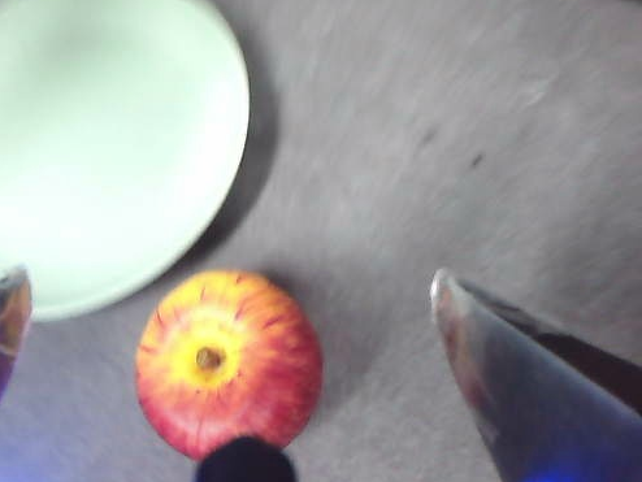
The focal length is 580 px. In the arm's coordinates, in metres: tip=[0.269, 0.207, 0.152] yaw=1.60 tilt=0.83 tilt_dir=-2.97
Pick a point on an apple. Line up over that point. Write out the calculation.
Apple: pixel (228, 351)
Going straight down, the gripper lands at: (268, 342)
Gap right in the image ≈ -0.014 m
Gap up in the image ≈ -0.003 m
Image right, in the arm's axes = (cos(yaw), sin(yaw)) = (cos(1.60), sin(1.60)) = (-0.029, 1.000)
Image up, in the arm's axes = (-sin(yaw), cos(yaw)) = (-1.000, -0.029)
Move = gap right * image right + gap up * image up = -0.014 * (-0.029, 1.000) + (-0.003) * (-1.000, -0.029) = (0.003, -0.014) m
Target = tip + move = (0.269, 0.207) + (0.003, -0.014) = (0.272, 0.193) m
Distance to move = sqrt(0.003^2 + (-0.014)^2) = 0.014 m
Lined up to begin with (within 0.02 m)? 0.014 < 0.02, so yes
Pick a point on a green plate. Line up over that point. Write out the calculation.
Green plate: pixel (63, 142)
Going straight down, the gripper lands at: (268, 342)
Gap right in the image ≈ -0.118 m
Gap up in the image ≈ 0.120 m
Image right, in the arm's axes = (cos(yaw), sin(yaw)) = (cos(1.60), sin(1.60)) = (-0.029, 1.000)
Image up, in the arm's axes = (-sin(yaw), cos(yaw)) = (-1.000, -0.029)
Move = gap right * image right + gap up * image up = -0.118 * (-0.029, 1.000) + 0.120 * (-1.000, -0.029) = (-0.117, -0.121) m
Target = tip + move = (0.269, 0.207) + (-0.117, -0.121) = (0.152, 0.086) m
Distance to move = sqrt((-0.117)^2 + (-0.121)^2) = 0.168 m
Lined up to begin with (within 0.02 m)? 0.168 >= 0.02, so no
